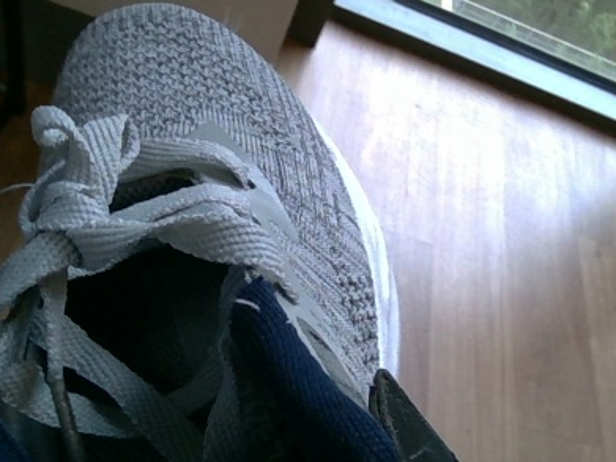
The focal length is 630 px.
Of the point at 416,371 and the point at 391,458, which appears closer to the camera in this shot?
the point at 391,458

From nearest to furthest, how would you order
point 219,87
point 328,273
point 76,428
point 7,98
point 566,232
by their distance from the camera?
point 76,428
point 328,273
point 219,87
point 7,98
point 566,232

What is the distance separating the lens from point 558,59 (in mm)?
1121

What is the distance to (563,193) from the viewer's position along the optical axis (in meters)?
0.972

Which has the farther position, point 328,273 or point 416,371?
point 416,371

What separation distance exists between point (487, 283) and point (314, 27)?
444 mm

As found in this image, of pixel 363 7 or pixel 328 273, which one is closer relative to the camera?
pixel 328 273

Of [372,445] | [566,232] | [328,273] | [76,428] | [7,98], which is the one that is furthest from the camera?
[566,232]

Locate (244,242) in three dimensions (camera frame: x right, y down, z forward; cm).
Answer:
(-0.9, 0.2, 9.3)

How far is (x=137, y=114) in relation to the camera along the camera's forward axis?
0.481 feet

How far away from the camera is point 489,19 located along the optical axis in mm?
1079

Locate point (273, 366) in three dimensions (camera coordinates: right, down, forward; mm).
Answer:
(-4, 15, 68)

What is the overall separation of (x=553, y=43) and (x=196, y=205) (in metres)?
1.139

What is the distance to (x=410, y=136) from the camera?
0.914 meters

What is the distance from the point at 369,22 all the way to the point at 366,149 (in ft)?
0.895

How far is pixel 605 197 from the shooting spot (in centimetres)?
100.8

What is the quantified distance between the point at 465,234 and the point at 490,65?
1.206ft

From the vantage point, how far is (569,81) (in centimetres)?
111.5

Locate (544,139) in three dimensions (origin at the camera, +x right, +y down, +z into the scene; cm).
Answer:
(39.4, -15.2, 104.6)

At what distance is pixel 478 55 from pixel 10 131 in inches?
29.13

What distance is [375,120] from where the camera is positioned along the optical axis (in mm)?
905

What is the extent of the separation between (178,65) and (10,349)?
91 millimetres

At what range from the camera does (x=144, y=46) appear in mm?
166
